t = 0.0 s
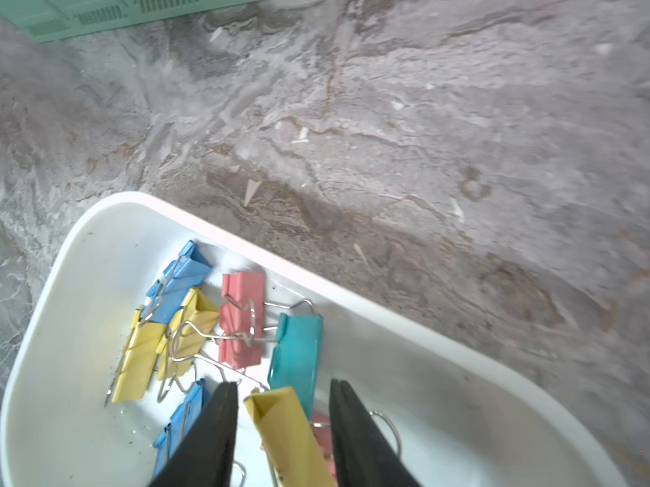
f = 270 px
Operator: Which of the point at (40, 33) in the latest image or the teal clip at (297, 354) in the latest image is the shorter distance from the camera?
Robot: teal clip at (297, 354) in the latest image
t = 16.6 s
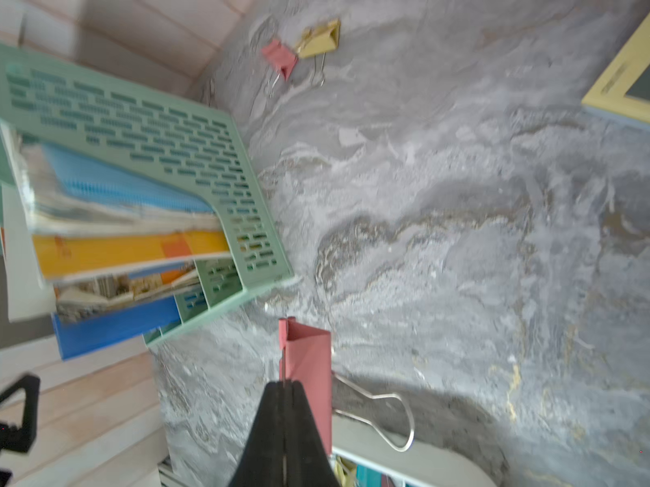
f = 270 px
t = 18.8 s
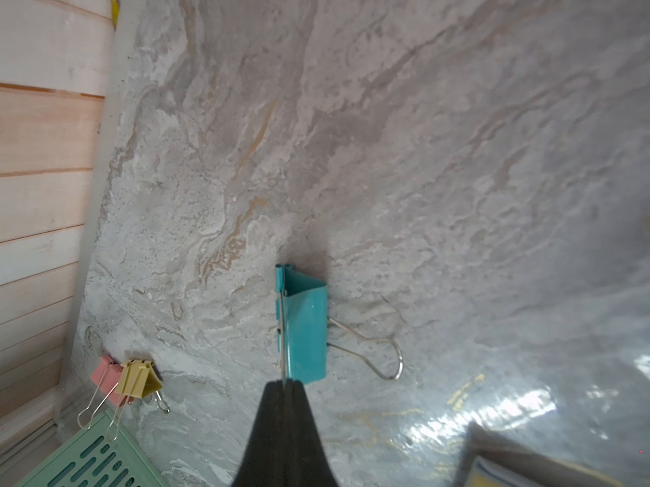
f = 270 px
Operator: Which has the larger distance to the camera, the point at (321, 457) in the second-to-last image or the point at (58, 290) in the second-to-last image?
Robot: point at (58, 290) in the second-to-last image
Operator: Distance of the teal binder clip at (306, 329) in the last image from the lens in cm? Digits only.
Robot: 12.5
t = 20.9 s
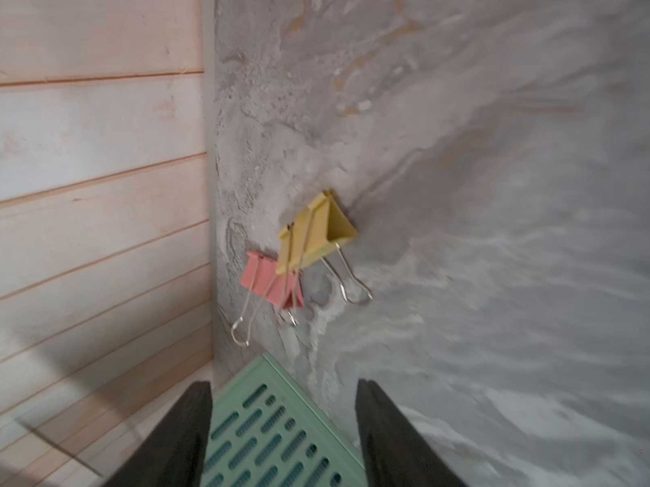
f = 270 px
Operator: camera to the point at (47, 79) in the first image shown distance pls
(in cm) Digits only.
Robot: 24.9
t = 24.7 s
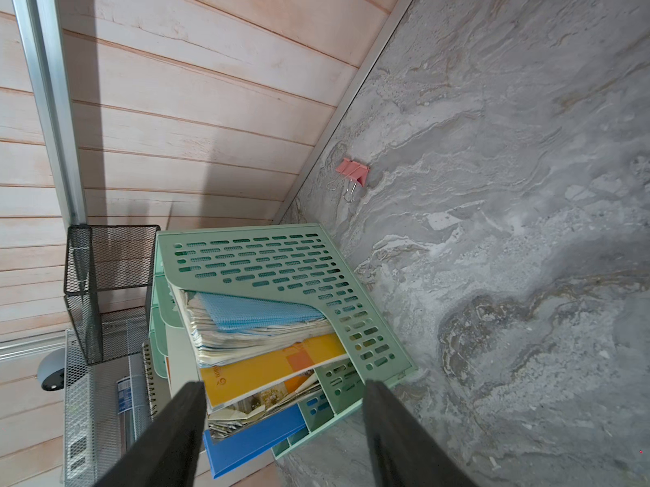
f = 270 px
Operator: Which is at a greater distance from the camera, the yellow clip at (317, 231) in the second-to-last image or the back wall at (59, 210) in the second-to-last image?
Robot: back wall
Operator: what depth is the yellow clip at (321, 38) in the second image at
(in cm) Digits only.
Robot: 30.2
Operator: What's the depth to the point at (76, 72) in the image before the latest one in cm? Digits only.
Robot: 14.1
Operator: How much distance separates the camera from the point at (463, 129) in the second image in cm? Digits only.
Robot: 26.0
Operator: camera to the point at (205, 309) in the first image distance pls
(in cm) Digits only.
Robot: 16.7
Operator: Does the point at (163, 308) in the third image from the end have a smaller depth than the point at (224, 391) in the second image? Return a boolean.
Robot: True
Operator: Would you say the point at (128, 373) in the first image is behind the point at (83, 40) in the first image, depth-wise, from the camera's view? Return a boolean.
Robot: False
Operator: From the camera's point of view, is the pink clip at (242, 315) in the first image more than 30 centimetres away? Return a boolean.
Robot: False
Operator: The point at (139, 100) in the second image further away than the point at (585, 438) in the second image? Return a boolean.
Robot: True
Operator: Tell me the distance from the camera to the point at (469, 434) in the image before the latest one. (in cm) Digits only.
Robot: 14.2
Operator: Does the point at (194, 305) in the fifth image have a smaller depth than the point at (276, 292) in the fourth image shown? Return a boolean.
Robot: False
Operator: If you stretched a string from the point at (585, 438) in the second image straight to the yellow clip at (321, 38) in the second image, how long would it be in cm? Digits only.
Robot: 40.7
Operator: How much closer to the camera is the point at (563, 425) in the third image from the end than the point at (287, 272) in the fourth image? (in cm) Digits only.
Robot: 4.3
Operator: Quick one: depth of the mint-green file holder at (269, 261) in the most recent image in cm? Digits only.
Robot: 37.4
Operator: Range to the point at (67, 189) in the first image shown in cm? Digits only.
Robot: 22.3
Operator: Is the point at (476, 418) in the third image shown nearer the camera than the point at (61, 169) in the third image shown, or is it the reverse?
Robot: point at (476, 418) in the third image shown
